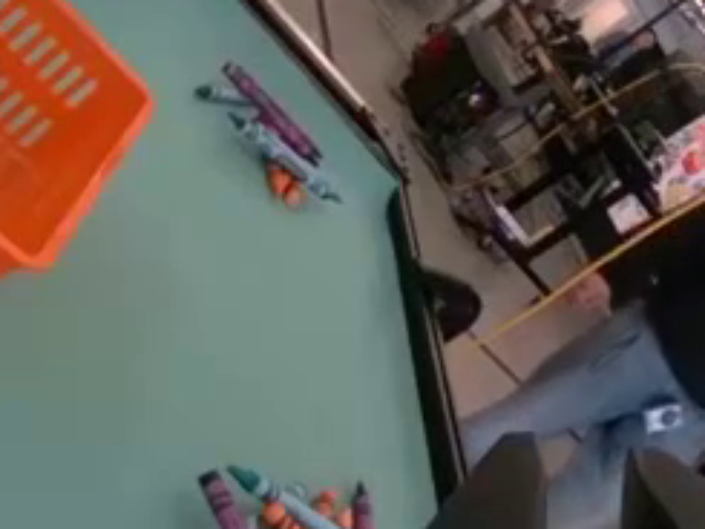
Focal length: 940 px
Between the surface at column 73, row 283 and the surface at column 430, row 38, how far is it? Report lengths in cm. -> Close to 379.7 cm.
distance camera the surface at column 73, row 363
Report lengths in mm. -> About 369 mm.
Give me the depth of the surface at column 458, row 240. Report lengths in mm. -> It's roughly 3602 mm from the lens.
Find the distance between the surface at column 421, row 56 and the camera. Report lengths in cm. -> 384.7 cm from the camera.
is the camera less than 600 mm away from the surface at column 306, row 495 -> yes
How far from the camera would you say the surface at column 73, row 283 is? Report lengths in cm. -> Close to 39.7 cm.
